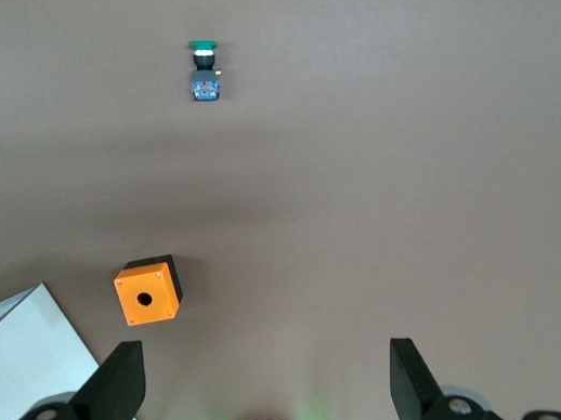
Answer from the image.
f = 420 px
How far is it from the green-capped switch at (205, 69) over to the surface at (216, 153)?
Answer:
about 12.1 centimetres
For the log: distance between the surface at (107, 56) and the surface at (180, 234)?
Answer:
about 27.8 centimetres
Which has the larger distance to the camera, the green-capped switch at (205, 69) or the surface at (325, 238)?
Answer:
the surface at (325, 238)
